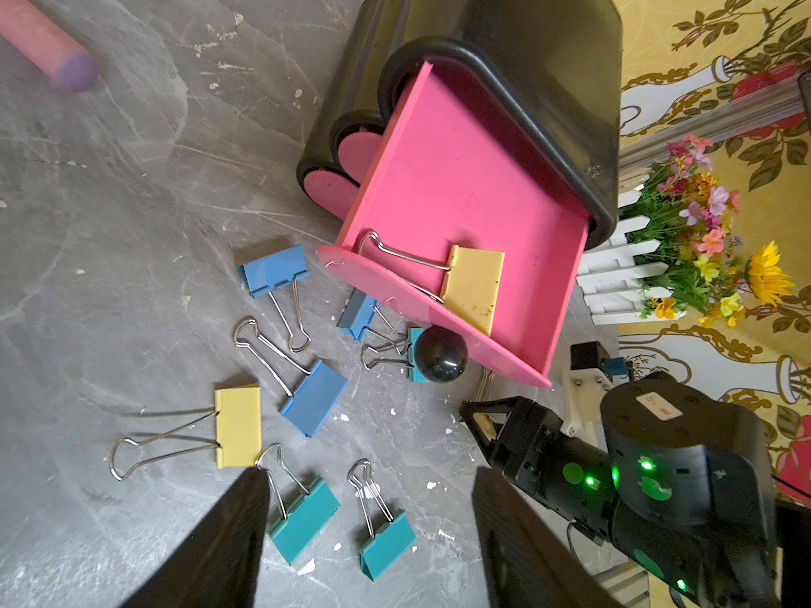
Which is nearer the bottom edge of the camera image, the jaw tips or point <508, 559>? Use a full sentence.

Point <508, 559> is closer to the bottom edge than the jaw tips.

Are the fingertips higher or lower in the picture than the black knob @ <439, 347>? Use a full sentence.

The fingertips are lower in the picture.

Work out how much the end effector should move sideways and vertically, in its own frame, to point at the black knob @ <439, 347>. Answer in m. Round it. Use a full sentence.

Aligning the claw with the black knob @ <439, 347> in the tool frame takes 0.04 m to the right and 0.02 m down.

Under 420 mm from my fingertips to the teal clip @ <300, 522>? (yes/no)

Yes.

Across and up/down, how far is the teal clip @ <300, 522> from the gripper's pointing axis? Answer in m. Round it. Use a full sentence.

The alignment correction needed for the teal clip @ <300, 522> in gripper coordinates is 0.05 m to the left and 0.17 m down.

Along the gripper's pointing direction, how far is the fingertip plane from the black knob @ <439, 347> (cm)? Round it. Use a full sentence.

The approach-axis offset between the TCP and the black knob @ <439, 347> is 9 cm.

